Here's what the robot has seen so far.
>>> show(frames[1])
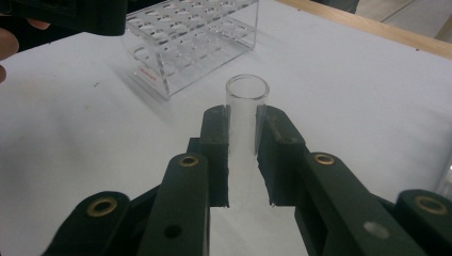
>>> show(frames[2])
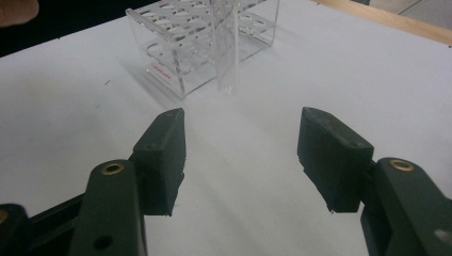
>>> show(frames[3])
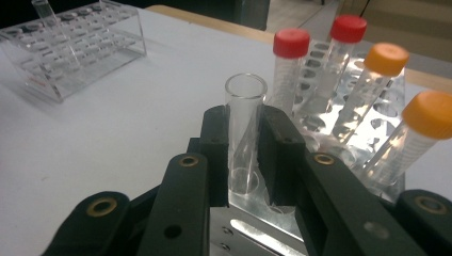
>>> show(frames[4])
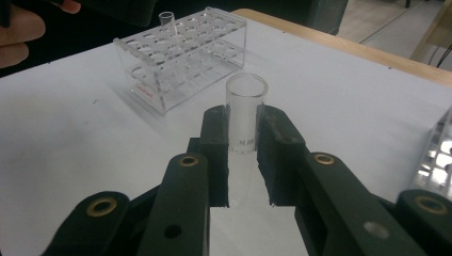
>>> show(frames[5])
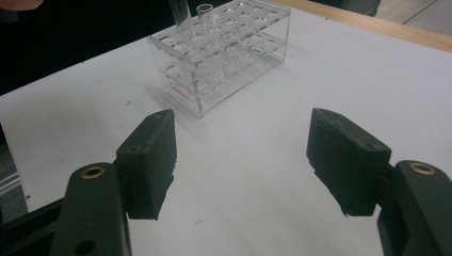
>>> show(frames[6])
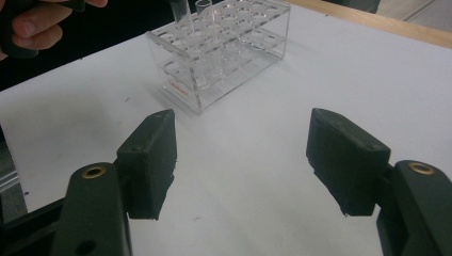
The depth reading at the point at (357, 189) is 75 millimetres.
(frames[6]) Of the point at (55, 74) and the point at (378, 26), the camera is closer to the point at (55, 74).
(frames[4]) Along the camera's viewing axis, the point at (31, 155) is 242 millimetres out.
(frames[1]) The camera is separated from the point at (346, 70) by 297 millimetres.
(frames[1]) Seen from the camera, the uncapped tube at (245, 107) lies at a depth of 80 millimetres.
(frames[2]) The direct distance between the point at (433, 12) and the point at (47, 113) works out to 2586 millimetres.
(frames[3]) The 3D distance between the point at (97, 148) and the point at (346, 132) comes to 233 millimetres.
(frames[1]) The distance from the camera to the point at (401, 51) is 323 millimetres.
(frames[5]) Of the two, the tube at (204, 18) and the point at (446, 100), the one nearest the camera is the tube at (204, 18).
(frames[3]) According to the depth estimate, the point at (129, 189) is 208 millimetres from the camera.
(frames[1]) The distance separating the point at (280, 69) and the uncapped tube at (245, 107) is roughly 241 millimetres.
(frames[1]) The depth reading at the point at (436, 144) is 217 millimetres.
